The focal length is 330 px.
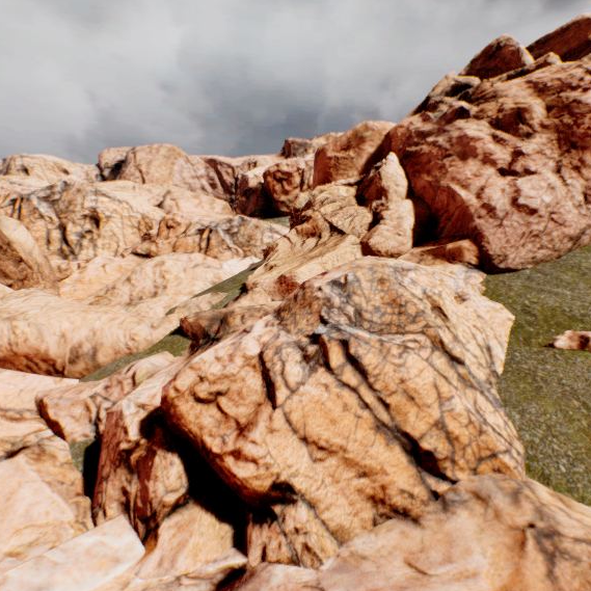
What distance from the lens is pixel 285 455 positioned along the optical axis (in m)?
5.02

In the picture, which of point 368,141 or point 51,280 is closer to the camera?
point 368,141

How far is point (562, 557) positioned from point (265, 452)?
3.85 meters

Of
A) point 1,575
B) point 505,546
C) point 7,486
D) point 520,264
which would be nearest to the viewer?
point 505,546

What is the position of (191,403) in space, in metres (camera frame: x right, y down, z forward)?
(-1.73, 1.81, 5.62)

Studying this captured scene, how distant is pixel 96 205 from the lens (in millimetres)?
42142

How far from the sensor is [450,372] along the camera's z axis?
5.80m

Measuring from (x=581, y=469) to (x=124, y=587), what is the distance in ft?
23.2

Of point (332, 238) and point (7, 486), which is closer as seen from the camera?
point (7, 486)

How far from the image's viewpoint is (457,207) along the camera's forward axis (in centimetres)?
987

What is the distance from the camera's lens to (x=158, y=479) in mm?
5644

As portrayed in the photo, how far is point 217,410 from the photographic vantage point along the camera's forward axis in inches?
220

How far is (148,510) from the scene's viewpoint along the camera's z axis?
18.2 ft

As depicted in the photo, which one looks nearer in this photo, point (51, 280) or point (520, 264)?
point (520, 264)

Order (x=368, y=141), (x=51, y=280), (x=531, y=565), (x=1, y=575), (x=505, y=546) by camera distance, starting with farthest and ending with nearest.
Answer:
(x=51, y=280), (x=368, y=141), (x=1, y=575), (x=505, y=546), (x=531, y=565)

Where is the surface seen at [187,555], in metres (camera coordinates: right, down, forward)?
(-1.59, 3.83, 4.95)

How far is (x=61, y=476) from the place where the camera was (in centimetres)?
721

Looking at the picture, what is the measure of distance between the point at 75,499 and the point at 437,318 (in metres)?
7.50

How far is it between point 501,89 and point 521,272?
7522 mm

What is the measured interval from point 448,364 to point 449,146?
873 centimetres

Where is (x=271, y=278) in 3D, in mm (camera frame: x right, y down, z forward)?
(-751, -534, 10654)

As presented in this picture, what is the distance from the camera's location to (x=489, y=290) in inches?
337

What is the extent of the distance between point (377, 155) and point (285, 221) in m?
51.9
